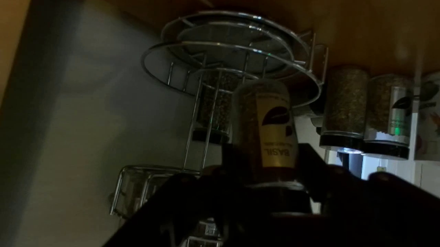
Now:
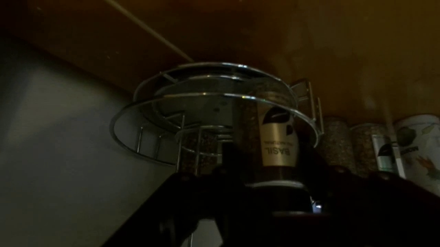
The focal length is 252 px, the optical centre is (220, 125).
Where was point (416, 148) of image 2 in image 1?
[434, 104]
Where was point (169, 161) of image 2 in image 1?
[196, 94]
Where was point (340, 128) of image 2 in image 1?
[358, 77]
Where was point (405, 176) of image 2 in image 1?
[416, 131]
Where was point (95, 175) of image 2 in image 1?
[134, 100]
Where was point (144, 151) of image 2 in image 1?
[174, 84]
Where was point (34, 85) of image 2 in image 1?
[83, 22]
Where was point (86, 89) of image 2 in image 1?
[124, 25]
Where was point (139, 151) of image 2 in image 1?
[169, 84]
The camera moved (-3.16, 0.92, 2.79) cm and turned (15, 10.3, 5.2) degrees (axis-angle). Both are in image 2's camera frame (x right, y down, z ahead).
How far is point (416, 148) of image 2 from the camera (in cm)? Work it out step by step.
Same point in image 1: (434, 104)
Lens distortion: small
With the camera's turn undone = (434, 104) rotated by (-15, -10.3, -5.2) degrees = (367, 154)
Parallax in x = 367 - 416 = -49 px
Pixels from centre = 367 - 220 = 147 px
Depth = (focal length · move right - pixels from centre · move ahead) / parallax = (252 · (-3.16) - 147 · 2.79) / (-49) = (-796.32 - 410.13) / (-49) = -1206.45 / (-49) = 24.6 cm
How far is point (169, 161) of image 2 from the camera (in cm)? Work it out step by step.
Same point in image 1: (196, 94)
Lens distortion: small
With the camera's turn undone = (196, 94) rotated by (-15, -10.3, -5.2) degrees = (149, 165)
Parallax in x = 149 - 169 = -20 px
Pixels from centre = 149 - 220 = -71 px
Depth = (focal length · move right - pixels from centre · move ahead) / parallax = (252 · (-3.16) - (-71) · 2.79) / (-20) = (-796.32 - (-198.09)) / (-20) = -598.23 / (-20) = 29.9 cm
